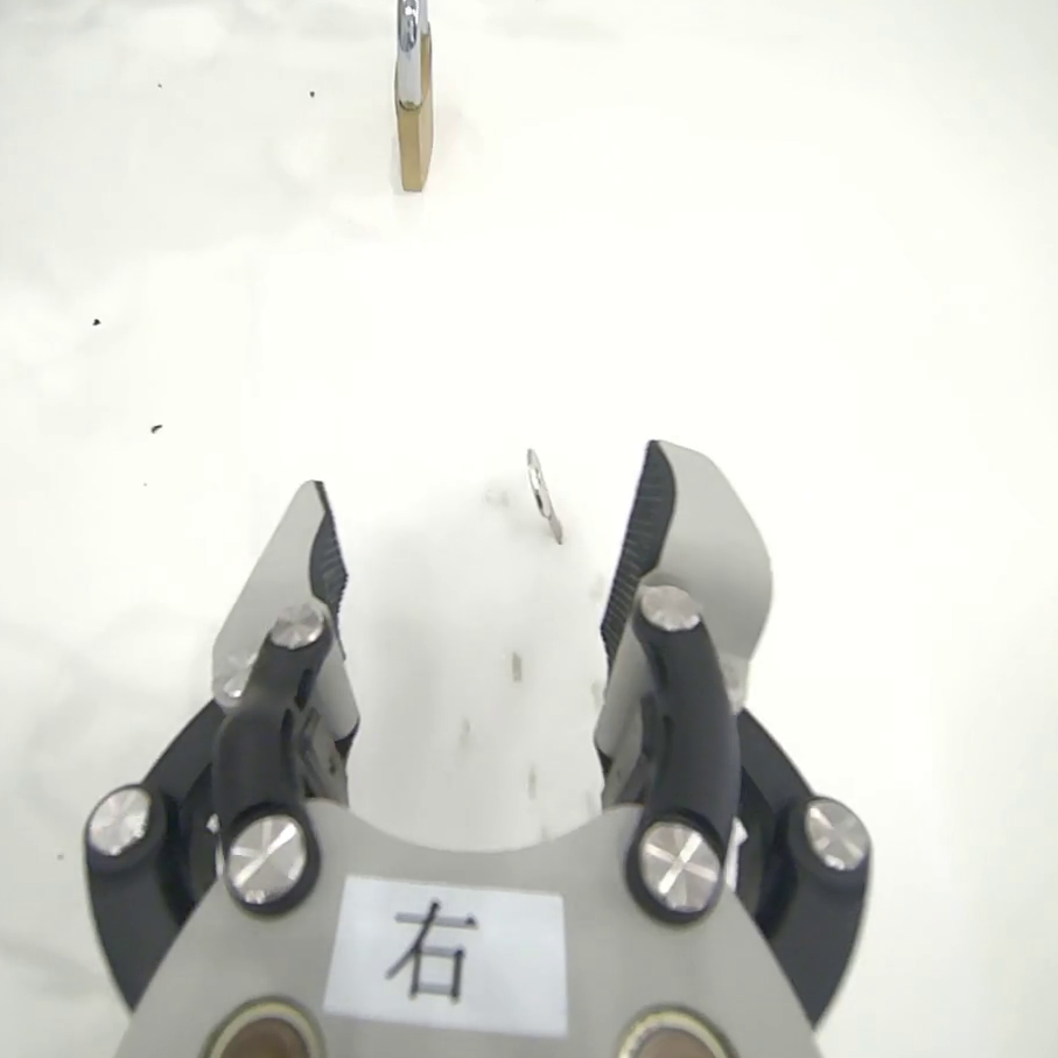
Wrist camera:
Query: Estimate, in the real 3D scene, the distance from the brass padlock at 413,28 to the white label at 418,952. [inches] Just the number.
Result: 8.3
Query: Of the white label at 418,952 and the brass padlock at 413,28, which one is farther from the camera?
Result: brass padlock
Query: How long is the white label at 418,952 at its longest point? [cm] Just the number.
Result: 2.3
